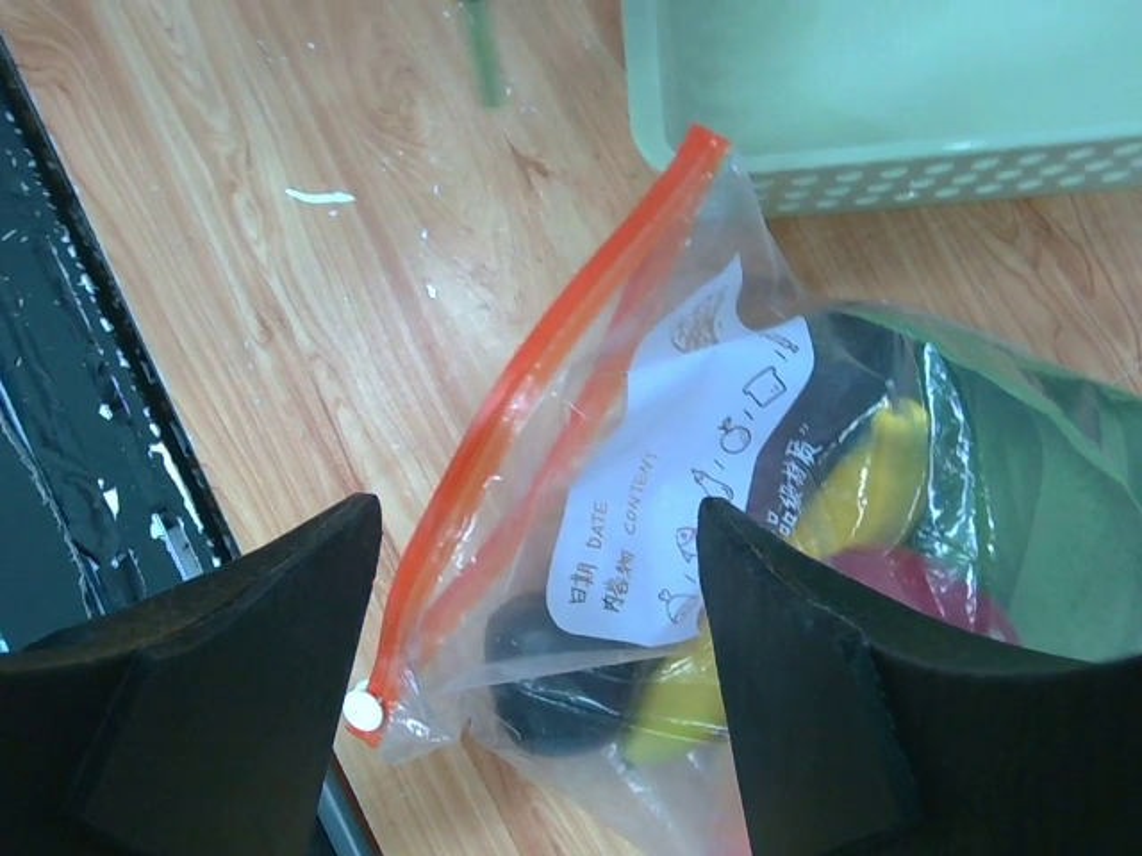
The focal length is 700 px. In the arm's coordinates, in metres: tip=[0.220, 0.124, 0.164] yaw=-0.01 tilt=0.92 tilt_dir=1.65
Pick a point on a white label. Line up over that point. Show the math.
White label: pixel (711, 384)
Going straight down, the gripper lands at: (555, 503)
Error right in the picture ≈ 0.042 m
Error up in the picture ≈ 0.032 m
Picture right, in the arm's axes = (cos(yaw), sin(yaw)) = (cos(-0.01), sin(-0.01)) = (1.000, -0.010)
Picture up, in the arm's axes = (-sin(yaw), cos(yaw)) = (0.010, 1.000)
Move = error right × picture right + error up × picture up = 0.042 × (1.000, -0.010) + 0.032 × (0.010, 1.000) = (0.042, 0.032) m
New position = tip + move = (0.220, 0.124) + (0.042, 0.032) = (0.262, 0.156) m
Length of the move = √(0.042² + 0.032²) = 0.053 m
Lined up before moving (within 0.02 m)? 0.053 ≥ 0.02, so no
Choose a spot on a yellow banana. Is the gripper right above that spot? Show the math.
Yellow banana: pixel (869, 500)
Going straight down, the gripper lands at: (555, 503)
Error right in the picture ≈ 0.089 m
Error up in the picture ≈ 0.000 m
Picture right, in the arm's axes = (cos(yaw), sin(yaw)) = (cos(-0.01), sin(-0.01)) = (1.000, -0.010)
Picture up, in the arm's axes = (-sin(yaw), cos(yaw)) = (0.010, 1.000)
Move = error right × picture right + error up × picture up = 0.089 × (1.000, -0.010) + 0.000 × (0.010, 1.000) = (0.089, -0.001) m
New position = tip + move = (0.220, 0.124) + (0.089, -0.001) = (0.309, 0.123) m
Length of the move = √(0.089² + (-0.001)²) = 0.089 m
Lined up (within 0.02 m)? 0.089 ≥ 0.02, so no
